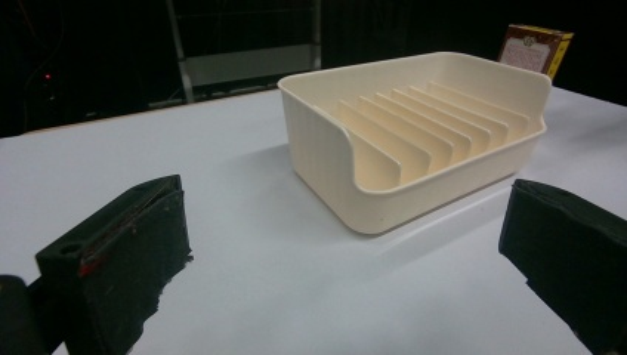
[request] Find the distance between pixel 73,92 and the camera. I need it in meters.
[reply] 1.403 m.
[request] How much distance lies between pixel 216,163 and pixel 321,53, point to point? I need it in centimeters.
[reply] 175.7 cm.
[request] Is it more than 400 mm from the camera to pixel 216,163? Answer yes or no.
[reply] No.
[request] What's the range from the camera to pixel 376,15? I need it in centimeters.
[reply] 184.8 cm.
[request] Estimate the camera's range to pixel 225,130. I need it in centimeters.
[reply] 41.0 cm.
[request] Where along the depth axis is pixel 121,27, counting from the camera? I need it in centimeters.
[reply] 136.0 cm.
